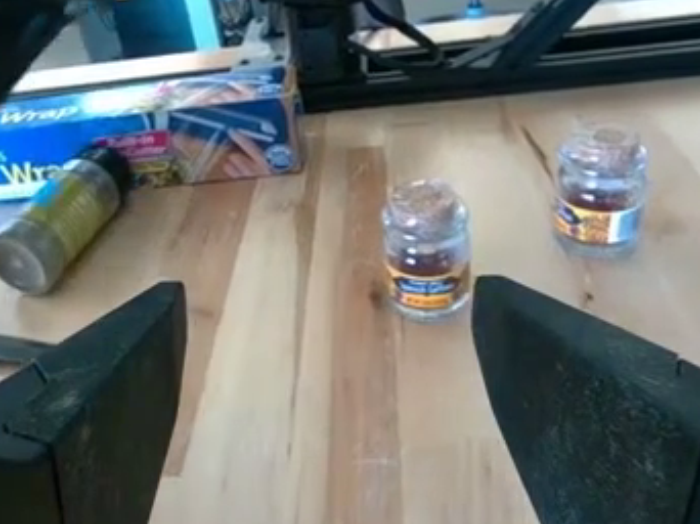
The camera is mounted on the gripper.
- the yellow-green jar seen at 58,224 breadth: 2 inches.
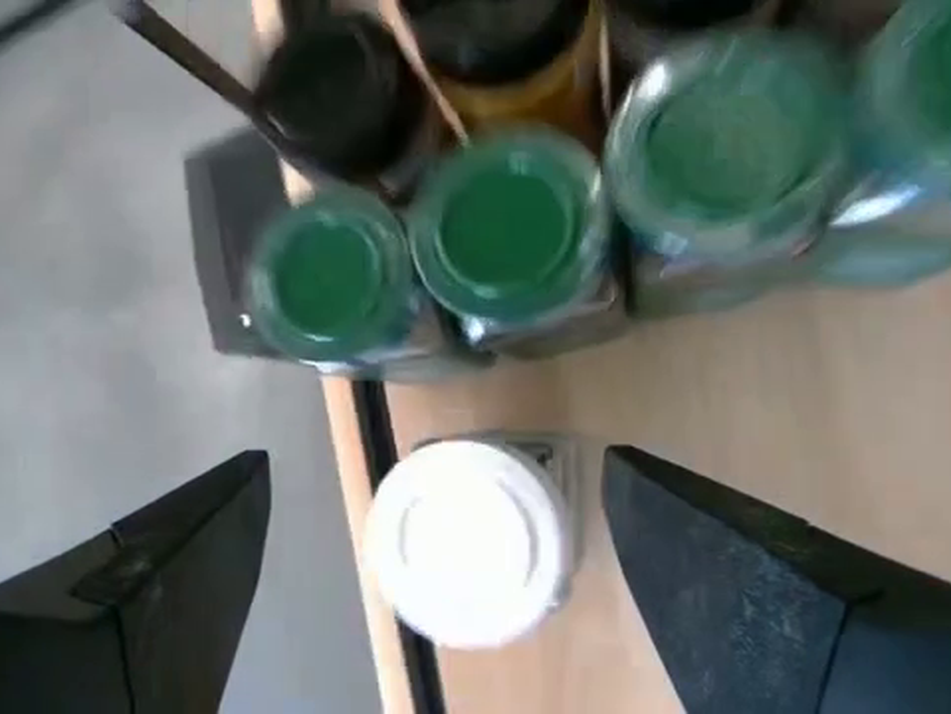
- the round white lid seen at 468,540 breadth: 2 inches.
